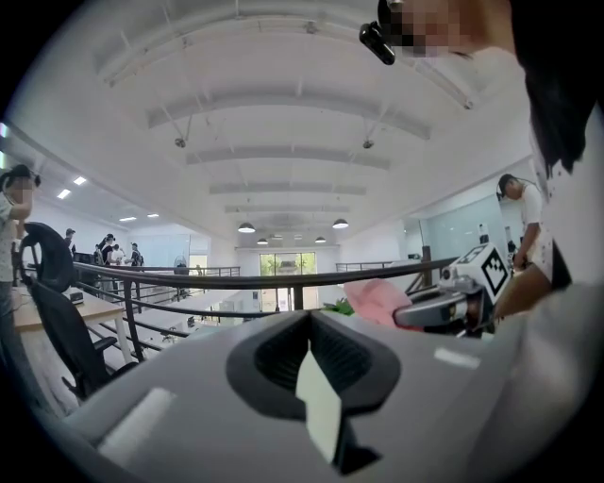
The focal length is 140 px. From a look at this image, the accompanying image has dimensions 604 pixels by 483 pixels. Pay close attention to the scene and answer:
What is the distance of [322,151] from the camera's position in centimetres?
337.8

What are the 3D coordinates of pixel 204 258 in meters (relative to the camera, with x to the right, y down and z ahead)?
(-4.099, 0.714, 5.060)

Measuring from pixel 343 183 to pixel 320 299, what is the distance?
5788 millimetres

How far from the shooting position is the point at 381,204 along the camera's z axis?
4518 mm

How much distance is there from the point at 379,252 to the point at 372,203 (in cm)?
186.8

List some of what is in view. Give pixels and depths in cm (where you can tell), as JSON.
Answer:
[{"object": "cloth", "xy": [375, 298], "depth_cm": 19.8}, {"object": "marker cube", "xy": [492, 270]}]

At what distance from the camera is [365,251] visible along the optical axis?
5309 millimetres

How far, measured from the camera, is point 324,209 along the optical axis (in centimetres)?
587.7

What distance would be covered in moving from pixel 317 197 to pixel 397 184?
2863mm

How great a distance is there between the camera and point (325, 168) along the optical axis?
3999 mm

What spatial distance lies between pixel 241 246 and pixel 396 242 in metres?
6.326

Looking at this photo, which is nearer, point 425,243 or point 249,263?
point 425,243

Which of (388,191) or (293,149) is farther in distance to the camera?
(388,191)

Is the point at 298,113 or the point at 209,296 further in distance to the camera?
the point at 209,296

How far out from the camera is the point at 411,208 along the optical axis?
327.4cm

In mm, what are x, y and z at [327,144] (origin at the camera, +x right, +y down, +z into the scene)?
(559, -2366, 3105)

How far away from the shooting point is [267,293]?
7.533m

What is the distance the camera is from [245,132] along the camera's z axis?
2530 mm
